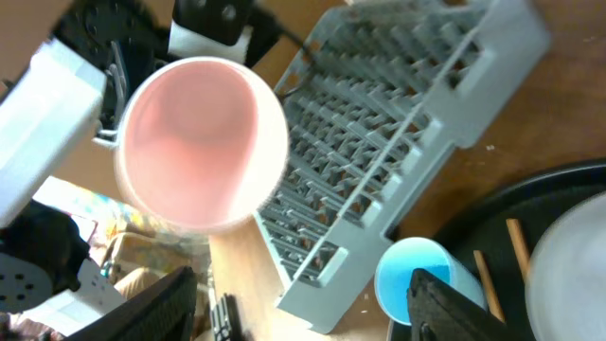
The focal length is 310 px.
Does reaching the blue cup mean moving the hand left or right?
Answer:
Right.
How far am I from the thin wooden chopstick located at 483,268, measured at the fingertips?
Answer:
About 28.6 cm.
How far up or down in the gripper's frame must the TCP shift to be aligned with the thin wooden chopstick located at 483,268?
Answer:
Down: 14.5 cm.
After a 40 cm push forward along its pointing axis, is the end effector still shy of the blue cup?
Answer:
No.
